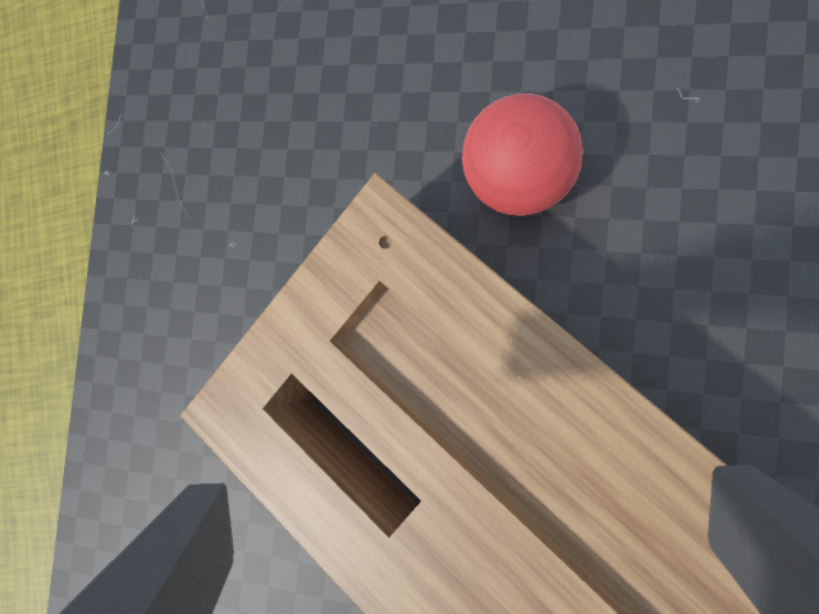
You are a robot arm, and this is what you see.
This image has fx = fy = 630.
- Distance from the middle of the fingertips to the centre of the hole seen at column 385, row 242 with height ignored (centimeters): 7.6
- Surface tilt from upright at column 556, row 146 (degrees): 52
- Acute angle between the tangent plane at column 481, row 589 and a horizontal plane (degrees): 0
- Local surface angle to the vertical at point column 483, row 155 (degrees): 54
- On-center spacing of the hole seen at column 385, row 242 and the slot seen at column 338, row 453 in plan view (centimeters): 6.9
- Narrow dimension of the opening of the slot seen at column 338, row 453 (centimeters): 1.6
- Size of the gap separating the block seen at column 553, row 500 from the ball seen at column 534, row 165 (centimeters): 1.6
